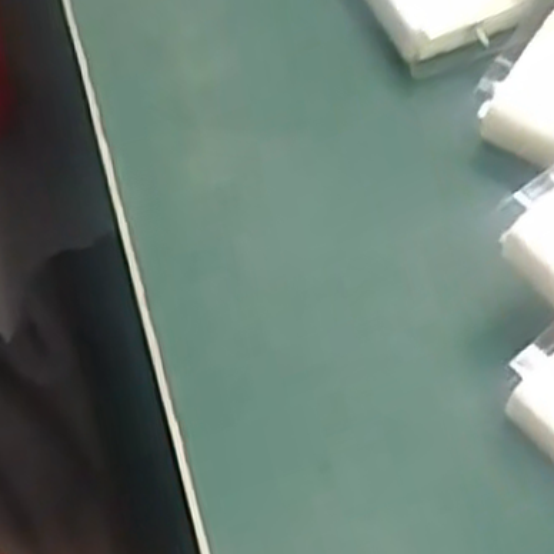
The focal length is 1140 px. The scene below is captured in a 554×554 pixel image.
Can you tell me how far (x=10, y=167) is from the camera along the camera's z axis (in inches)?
46.83

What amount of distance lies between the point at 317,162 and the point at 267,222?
0.076ft

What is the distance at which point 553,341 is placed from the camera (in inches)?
9.99

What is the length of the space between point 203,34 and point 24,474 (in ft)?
0.648

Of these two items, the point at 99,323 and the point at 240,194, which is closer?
the point at 240,194

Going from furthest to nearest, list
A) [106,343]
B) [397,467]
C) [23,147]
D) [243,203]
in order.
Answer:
[23,147] → [106,343] → [243,203] → [397,467]

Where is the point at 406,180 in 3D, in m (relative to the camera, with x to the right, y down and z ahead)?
(0.033, -0.025, 0.294)

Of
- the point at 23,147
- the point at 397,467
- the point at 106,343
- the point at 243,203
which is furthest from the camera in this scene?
the point at 23,147

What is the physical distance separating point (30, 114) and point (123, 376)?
0.775 m

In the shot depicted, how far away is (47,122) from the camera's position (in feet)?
3.843

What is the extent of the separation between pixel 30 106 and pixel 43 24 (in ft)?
0.323

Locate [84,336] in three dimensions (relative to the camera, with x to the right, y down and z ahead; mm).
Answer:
(-76, 23, 453)

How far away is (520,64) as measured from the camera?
0.951 feet

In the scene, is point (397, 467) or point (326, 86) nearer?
point (397, 467)

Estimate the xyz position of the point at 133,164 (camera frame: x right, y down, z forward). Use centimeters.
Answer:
(-3.8, -2.9, 29.6)

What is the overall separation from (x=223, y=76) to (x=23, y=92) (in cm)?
87.9

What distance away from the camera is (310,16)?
31.9cm

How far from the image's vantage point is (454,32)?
30.1 cm

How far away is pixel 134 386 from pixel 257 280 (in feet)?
0.574

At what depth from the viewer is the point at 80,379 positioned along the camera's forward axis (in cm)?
44.2

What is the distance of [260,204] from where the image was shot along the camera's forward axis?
0.289 metres

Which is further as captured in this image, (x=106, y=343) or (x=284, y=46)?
(x=106, y=343)

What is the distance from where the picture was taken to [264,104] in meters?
0.305
